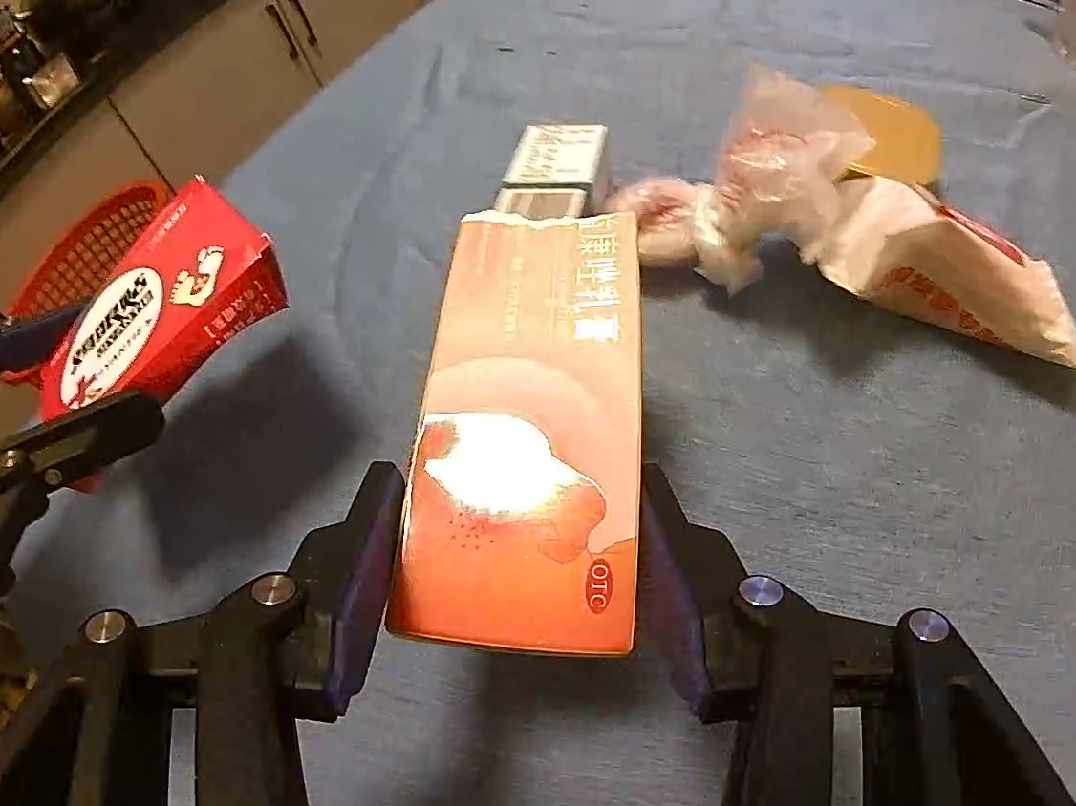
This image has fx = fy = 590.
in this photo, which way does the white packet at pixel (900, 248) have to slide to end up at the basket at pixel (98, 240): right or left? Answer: left
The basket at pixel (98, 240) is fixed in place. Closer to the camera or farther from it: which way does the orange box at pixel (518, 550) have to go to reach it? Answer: farther
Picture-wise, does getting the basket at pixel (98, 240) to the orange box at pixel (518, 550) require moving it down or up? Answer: down
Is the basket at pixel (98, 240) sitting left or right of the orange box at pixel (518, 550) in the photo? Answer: left
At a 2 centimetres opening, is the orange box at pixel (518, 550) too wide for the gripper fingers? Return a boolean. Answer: true
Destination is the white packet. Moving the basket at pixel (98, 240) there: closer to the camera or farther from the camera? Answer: closer
